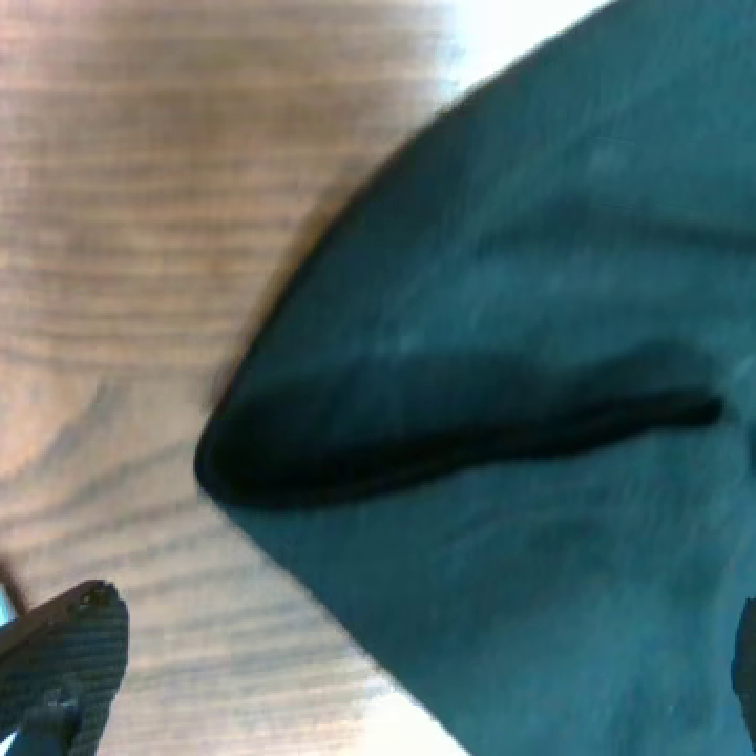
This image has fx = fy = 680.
To touch the dark fabric near (673, 370), the robot must shift its gripper 5 cm right, 1 cm up and 5 cm forward.
